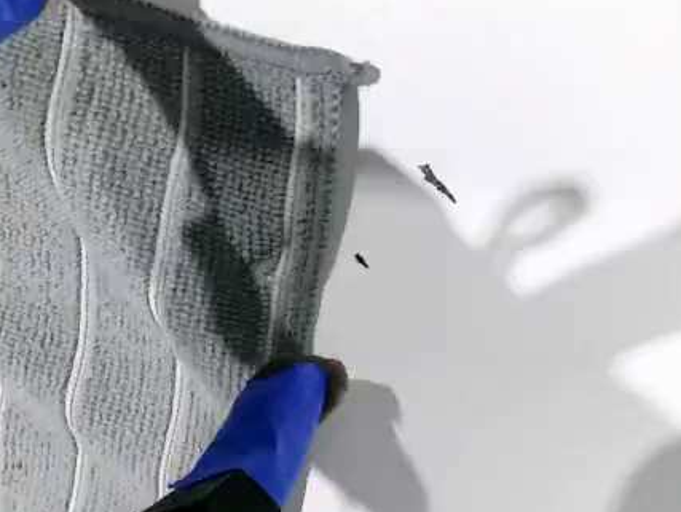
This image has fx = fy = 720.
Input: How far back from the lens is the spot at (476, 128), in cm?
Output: About 11.9 cm.
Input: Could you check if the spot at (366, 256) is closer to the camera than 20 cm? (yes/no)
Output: yes
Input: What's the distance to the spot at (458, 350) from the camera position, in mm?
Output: It's about 134 mm away.
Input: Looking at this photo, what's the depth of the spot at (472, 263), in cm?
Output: Maybe 12.7 cm.
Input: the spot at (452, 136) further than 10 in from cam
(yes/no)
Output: no
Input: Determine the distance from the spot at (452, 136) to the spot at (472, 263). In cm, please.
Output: Roughly 2.3 cm in a straight line.
